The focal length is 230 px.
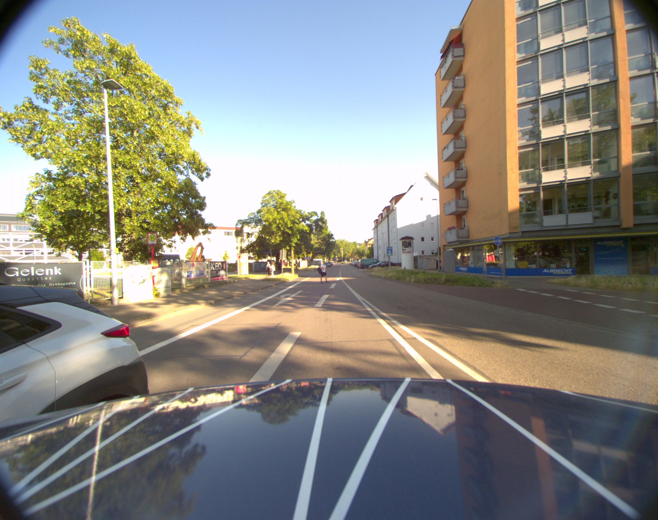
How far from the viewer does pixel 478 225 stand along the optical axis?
19.6 metres

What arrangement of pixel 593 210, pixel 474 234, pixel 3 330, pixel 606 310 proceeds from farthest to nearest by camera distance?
pixel 474 234, pixel 593 210, pixel 606 310, pixel 3 330

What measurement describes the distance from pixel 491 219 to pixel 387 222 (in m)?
40.3

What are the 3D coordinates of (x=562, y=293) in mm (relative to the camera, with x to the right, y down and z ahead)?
(10542, 1393, 10491)

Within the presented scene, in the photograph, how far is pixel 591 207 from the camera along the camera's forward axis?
45.1 feet

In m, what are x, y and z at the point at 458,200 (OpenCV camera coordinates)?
(13.00, -6.29, 23.35)

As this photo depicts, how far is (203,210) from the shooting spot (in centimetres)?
1385

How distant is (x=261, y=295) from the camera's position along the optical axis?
13086mm

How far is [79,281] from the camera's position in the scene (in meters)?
8.23

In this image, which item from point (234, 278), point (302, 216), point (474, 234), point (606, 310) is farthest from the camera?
point (302, 216)

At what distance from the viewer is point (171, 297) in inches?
464

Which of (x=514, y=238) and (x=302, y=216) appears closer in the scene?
(x=514, y=238)

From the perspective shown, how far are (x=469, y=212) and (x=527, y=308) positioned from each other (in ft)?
51.5

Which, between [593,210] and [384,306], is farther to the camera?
[593,210]

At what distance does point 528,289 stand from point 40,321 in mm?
15905

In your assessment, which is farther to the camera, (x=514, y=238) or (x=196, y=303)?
(x=514, y=238)

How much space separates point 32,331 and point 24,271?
936 cm

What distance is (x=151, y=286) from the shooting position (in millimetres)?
10839

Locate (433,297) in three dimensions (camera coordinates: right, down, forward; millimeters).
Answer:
(4835, 1608, 10773)

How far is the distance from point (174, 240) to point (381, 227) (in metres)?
57.6

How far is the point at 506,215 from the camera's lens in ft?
51.9

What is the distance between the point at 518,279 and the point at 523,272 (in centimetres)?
58

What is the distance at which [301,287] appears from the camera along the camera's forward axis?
1616 centimetres
